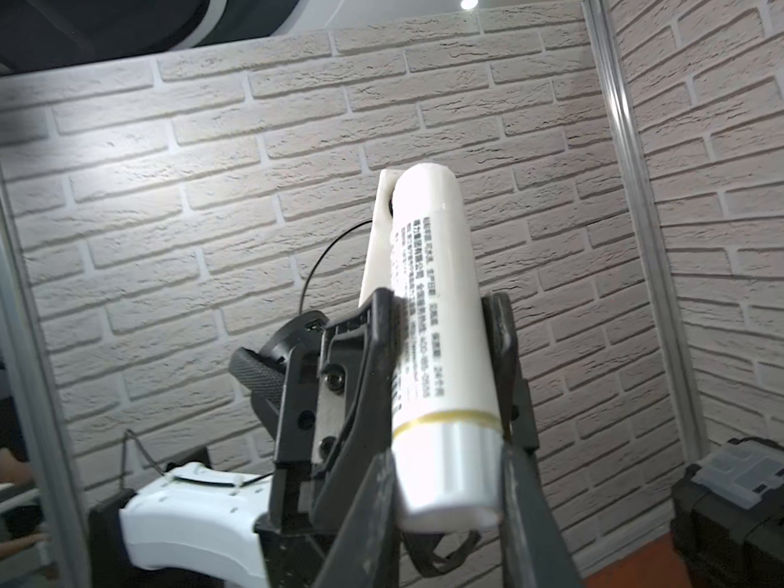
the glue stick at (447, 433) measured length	10.1 cm
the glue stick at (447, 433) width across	2.1 cm
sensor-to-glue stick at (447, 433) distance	8.3 cm
